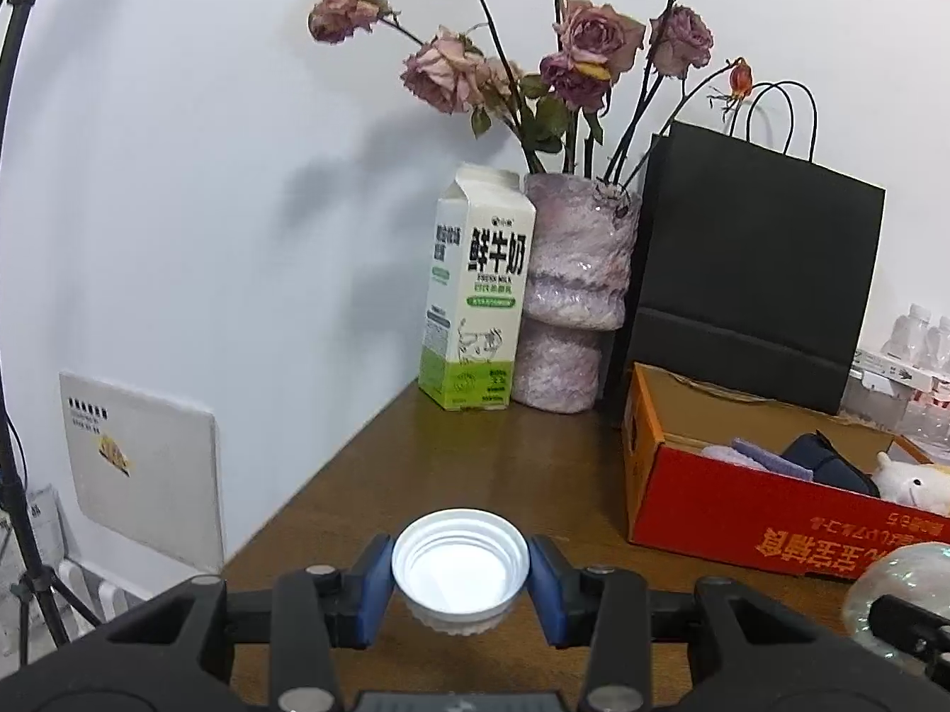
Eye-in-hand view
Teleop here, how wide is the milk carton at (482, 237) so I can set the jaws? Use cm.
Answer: Approximately 9.2 cm.
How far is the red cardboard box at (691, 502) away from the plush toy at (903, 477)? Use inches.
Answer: Approximately 7.1 in.
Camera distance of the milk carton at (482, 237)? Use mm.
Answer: Approximately 461 mm.
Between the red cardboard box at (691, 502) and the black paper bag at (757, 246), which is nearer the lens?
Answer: The red cardboard box.
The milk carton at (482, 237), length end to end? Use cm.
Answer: Approximately 23.8 cm.
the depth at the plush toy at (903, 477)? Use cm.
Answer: Approximately 28.3 cm.
